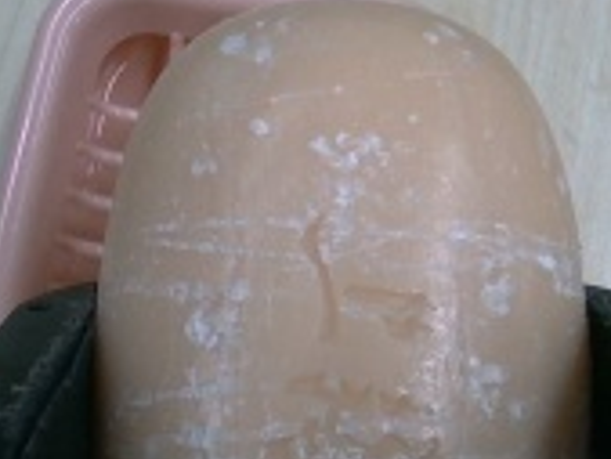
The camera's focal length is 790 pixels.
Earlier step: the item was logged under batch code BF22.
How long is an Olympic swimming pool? 50 metres
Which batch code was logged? The batch code logged was BF22.
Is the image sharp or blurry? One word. Blurry
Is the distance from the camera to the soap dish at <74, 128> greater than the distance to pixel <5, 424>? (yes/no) yes
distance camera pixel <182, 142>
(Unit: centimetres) about 8.3cm
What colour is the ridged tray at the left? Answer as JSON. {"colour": "pink"}
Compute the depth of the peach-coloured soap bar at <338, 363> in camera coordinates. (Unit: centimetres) about 7.3cm
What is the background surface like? A pale, light-coloured surface
